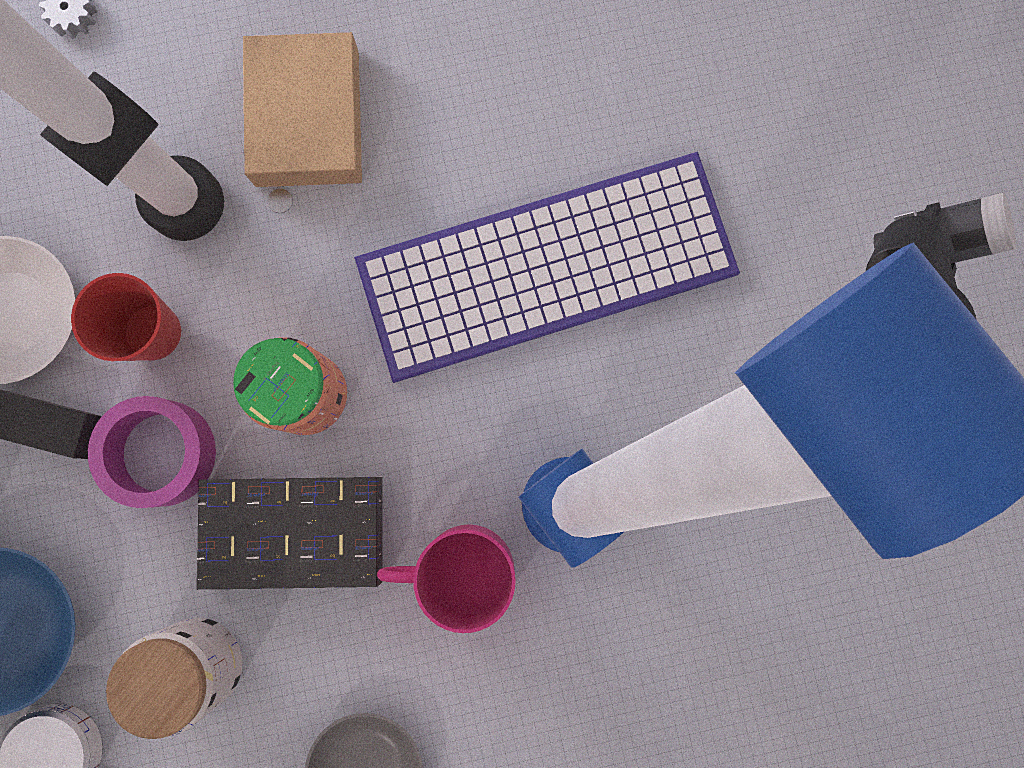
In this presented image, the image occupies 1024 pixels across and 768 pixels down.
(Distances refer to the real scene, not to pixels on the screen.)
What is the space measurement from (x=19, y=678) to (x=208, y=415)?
0.980 feet

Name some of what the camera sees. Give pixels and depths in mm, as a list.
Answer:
- mug [461,578]: 897 mm

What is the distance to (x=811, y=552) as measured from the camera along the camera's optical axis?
906 millimetres

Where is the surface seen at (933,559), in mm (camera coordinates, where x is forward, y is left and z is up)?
(906, -409, -170)

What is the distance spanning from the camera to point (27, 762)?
0.847 m

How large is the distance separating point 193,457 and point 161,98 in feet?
1.223

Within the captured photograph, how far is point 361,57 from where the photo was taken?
95.4 centimetres

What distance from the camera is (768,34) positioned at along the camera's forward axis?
95.9 centimetres

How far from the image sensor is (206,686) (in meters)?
0.793

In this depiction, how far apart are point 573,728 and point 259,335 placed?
1.598 feet

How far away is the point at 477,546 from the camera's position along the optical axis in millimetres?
900

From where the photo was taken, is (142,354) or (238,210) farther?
(238,210)

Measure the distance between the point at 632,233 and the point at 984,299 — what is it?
1.178 ft

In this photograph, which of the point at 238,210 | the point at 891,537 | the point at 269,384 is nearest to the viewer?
the point at 891,537

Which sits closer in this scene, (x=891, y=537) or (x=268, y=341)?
(x=891, y=537)

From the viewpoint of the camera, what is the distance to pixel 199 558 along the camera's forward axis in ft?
2.832

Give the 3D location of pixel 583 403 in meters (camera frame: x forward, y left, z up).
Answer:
(0.919, -0.070, -0.019)

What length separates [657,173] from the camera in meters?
0.929
